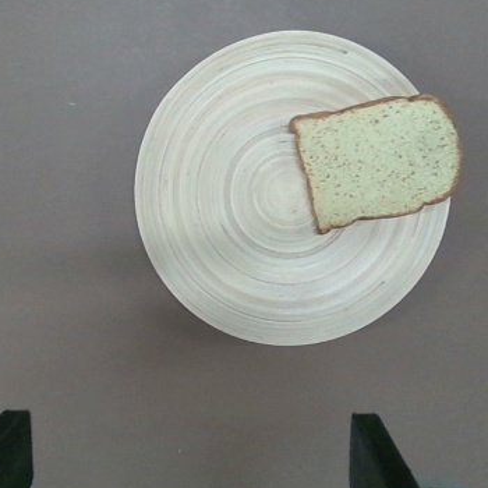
> If one sentence says the dark brown crust is not left of centre and another says the dark brown crust is not right of centre, which sentence is correct, the first or the second?
the first
> For a grab at the centre of this view, which way should the robot correct to get the dark brown crust, right or left?
right
